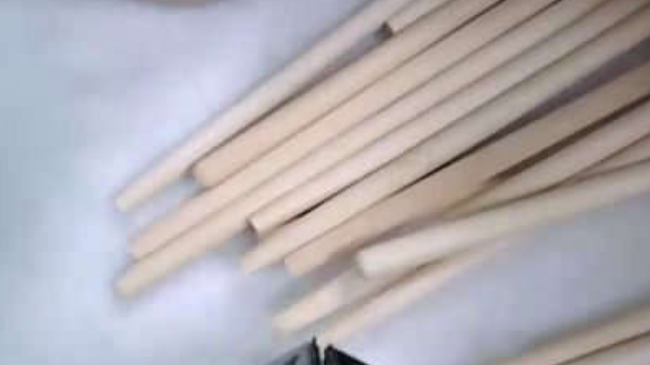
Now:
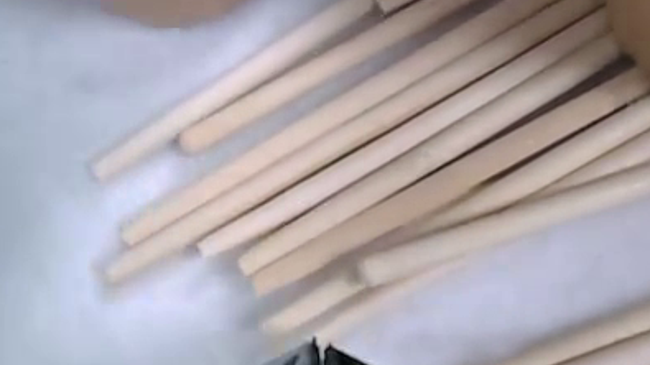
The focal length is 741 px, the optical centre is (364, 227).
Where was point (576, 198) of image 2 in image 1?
[582, 197]
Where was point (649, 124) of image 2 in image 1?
out of view
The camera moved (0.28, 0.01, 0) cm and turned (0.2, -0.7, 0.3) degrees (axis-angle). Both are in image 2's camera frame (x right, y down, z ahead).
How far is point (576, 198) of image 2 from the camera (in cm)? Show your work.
Match in image 1: (582, 197)
Lens distortion: small
Corrected for the turn = (582, 197) rotated by (-0.2, 0.7, -0.3) degrees = (592, 198)
Shift in x = 592 - 576 = 16 px
Pixels from centre = 592 - 364 = 228 px
Depth = (focal length × move right - pixels from centre × move ahead) / shift = (741 × 0.28 - 228 × 0) / 16 = (207.48 - 0) / 16 = 207.48 / 16 = 13.0 cm
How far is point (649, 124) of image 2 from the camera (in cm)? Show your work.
Match in image 1: out of view, so can't triangulate
Depth ≈ 13.8 cm
